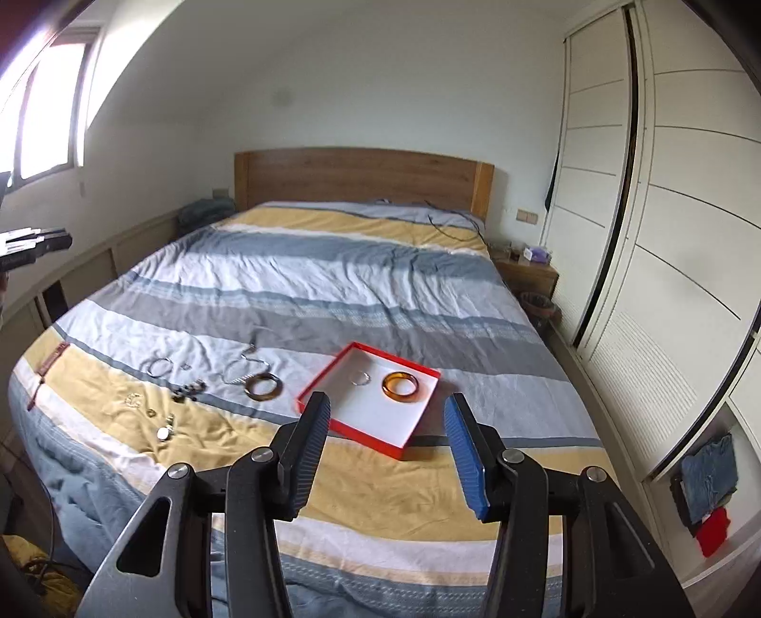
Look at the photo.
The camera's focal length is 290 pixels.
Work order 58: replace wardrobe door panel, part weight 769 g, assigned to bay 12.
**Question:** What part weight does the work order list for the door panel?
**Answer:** 769 g

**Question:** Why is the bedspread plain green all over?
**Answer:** It isn't green; it has stripes of blue, grey, white and yellow.

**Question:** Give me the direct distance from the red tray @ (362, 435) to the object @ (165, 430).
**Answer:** 37.4 centimetres

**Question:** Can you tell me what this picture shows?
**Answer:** A gripper's two black jaws reach toward a bed where bangles and other small jewelry-like items are spread out, some of them in a shallow box.

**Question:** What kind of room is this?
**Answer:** It's a bedroom with a sloped ceiling.

